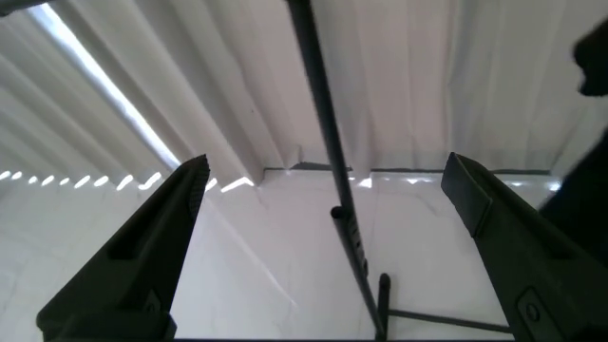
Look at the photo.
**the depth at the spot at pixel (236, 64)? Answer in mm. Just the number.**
1190

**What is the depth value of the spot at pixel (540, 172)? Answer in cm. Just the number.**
122.0

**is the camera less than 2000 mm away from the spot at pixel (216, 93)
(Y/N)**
Y

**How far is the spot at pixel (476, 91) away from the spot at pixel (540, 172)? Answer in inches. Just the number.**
18.5

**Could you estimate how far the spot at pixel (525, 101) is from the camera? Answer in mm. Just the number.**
1060

